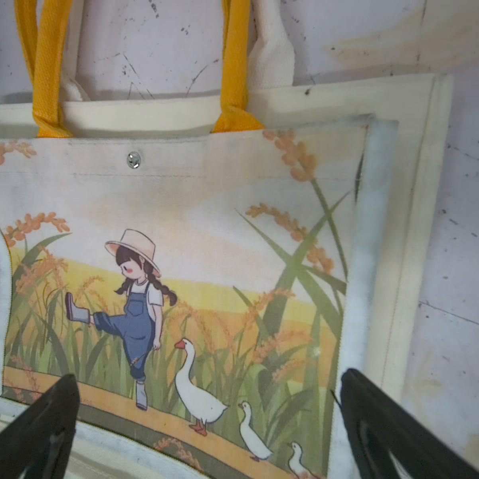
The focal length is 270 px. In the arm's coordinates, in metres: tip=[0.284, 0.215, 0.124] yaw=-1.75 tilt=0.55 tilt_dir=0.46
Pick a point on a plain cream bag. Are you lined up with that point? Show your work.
Plain cream bag: pixel (424, 208)
Spot straight below the gripper: (254, 310)
Error right in the image ≈ 0.094 m
Error up in the image ≈ 0.063 m
Image right, in the arm's axes = (cos(yaw), sin(yaw)) = (cos(-1.75), sin(-1.75)) = (-0.178, -0.984)
Image up, in the arm's axes = (-sin(yaw), cos(yaw)) = (0.984, -0.178)
Move = error right × image right + error up × image up = 0.094 × (-0.178, -0.984) + 0.063 × (0.984, -0.178) = (0.045, -0.104) m
Target = tip + move = (0.284, 0.215) + (0.045, -0.104) = (0.329, 0.111) m
Length of the move = √(0.045² + (-0.104)²) = 0.113 m
Lined up (within 0.02 m)? 0.113 ≥ 0.02, so no
